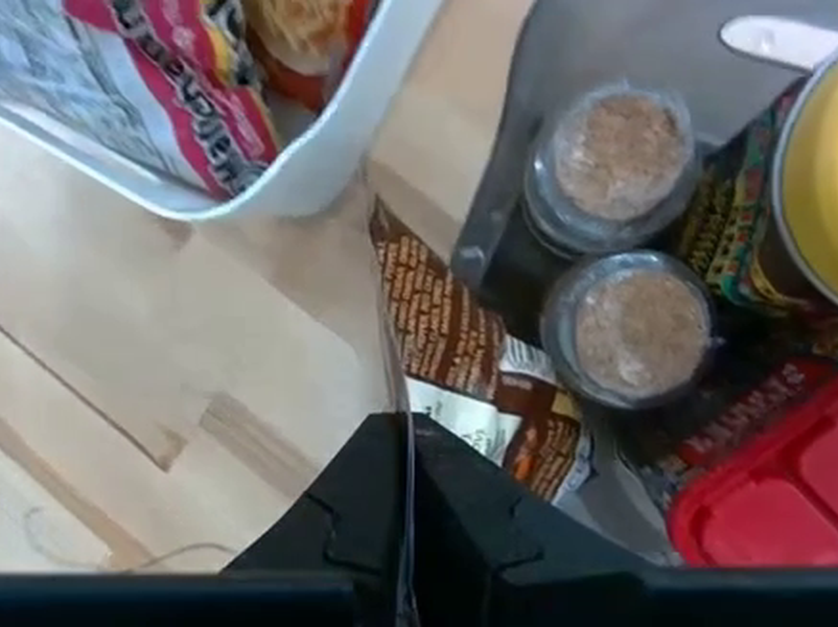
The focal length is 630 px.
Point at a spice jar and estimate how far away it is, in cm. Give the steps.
Position in the image: (628, 319)
Opposite edges: (615, 256), (640, 408)
Size in the image = √((640 - 615)² + (408 - 256)²) = 154 px
Physical size ≈ 3.6 cm
Distance from the camera = focal length × physical size / size in the image = 630 × 3.6 / 154 = 14.7 cm
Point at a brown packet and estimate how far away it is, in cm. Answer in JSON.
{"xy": [482, 382], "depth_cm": 13.6}
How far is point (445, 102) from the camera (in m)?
0.214
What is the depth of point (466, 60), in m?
0.211
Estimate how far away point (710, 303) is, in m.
0.142
